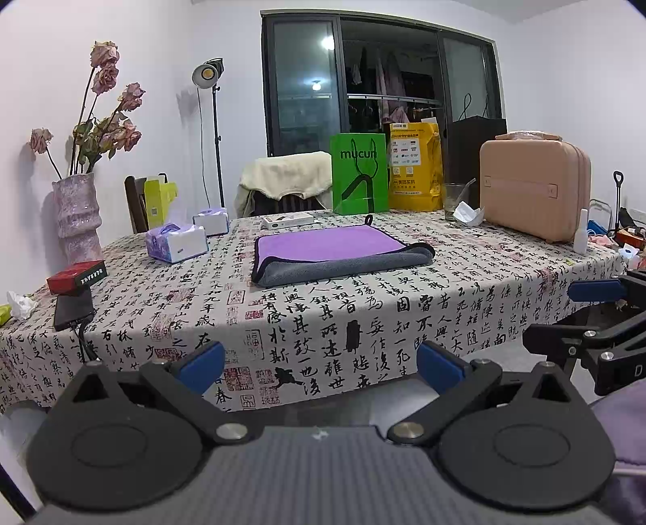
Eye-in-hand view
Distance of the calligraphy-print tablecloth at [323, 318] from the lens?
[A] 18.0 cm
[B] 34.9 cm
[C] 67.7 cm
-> [B]
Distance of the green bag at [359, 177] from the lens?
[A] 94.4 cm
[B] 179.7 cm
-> [A]
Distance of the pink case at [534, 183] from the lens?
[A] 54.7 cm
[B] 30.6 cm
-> [A]
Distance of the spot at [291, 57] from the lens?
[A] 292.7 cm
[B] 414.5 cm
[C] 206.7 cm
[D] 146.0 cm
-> [C]
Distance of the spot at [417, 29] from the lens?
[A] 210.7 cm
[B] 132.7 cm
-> [A]
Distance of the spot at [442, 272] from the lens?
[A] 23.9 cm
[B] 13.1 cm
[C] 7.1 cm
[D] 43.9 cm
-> [D]
